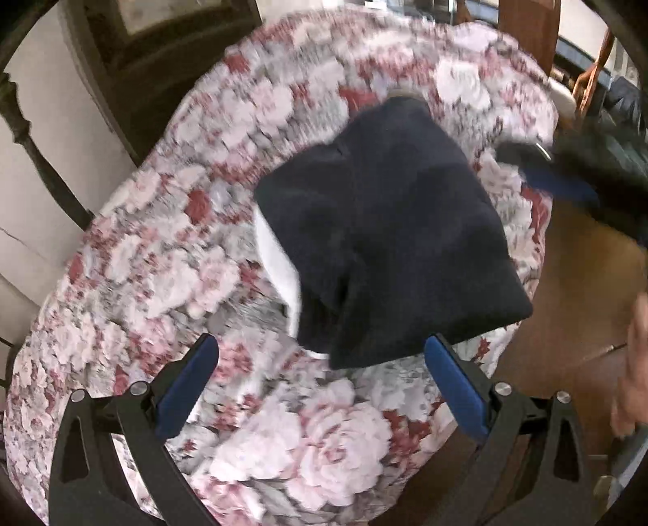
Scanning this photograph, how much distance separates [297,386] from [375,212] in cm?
16.0

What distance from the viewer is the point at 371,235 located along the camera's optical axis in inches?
6.62

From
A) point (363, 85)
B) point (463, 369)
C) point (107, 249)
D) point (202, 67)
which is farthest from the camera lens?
point (202, 67)

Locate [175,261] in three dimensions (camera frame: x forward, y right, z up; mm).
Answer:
(343, -231, 3)

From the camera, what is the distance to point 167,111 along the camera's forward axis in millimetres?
529

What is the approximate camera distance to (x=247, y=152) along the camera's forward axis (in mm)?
400

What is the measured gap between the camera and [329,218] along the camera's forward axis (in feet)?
0.58

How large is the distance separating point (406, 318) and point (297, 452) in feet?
0.44

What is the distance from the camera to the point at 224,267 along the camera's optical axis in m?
0.33

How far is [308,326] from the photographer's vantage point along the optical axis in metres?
0.17

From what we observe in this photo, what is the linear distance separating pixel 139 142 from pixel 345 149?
682mm

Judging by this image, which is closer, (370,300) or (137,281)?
(370,300)

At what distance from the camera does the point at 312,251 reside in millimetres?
173

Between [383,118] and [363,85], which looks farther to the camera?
[363,85]

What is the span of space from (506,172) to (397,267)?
0.23 metres

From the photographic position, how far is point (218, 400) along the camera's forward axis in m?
0.23

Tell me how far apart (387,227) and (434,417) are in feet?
0.51

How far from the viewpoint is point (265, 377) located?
0.24 m

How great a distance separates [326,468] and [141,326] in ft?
1.05

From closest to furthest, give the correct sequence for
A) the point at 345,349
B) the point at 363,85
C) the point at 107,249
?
the point at 345,349
the point at 363,85
the point at 107,249

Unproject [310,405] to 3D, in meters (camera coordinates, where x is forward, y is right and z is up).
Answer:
(0.182, -0.011, -0.117)

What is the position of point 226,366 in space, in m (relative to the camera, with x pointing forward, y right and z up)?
(0.251, -0.110, -0.117)

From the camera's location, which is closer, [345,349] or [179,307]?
[345,349]
